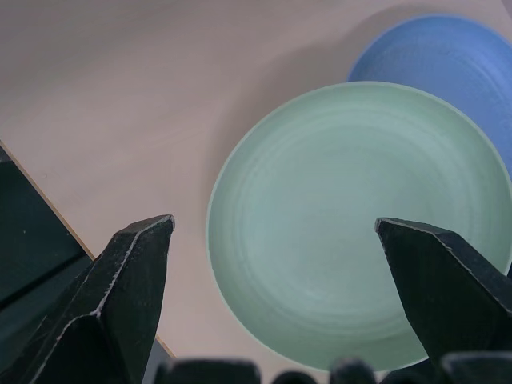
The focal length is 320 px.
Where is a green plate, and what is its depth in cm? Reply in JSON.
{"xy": [359, 225], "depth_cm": 23.6}
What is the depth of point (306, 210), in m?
0.234
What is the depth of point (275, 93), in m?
0.241
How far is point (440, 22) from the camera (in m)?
0.243
